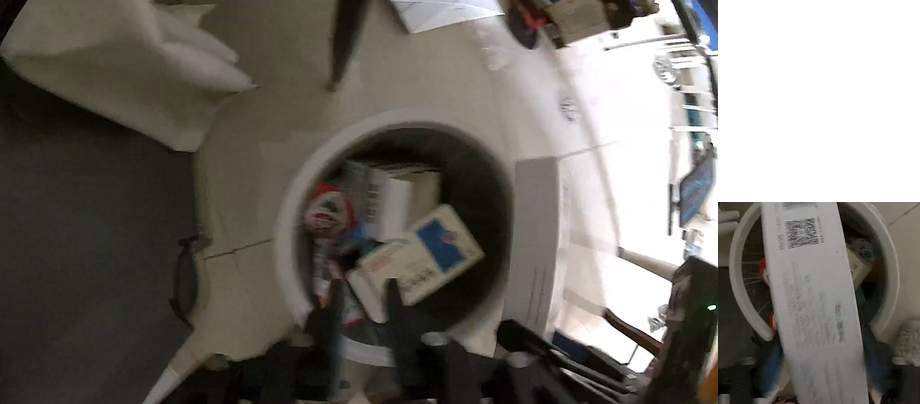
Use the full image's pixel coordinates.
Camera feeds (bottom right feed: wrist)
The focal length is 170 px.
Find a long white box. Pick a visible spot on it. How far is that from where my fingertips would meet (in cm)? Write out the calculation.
Where the fingertips would meet: pixel (825, 330), depth ≈ 12.9 cm
Long white box: pixel (814, 273), depth ≈ 8.6 cm
Ahead = object depth − fingertip depth = 8.6 − 12.9 = -4.3 cm
Right of the fingertips ≈ -0.6 cm
Down from the fingertips ≈ -4.2 cm
Straight-line distance = √(ahead² + right² + down²) = √((-4.3)² + (-0.6)² + (-4.2)²) = 6.0 cm
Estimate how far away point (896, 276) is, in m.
0.169
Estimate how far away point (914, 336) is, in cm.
39.8
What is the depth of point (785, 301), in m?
0.086
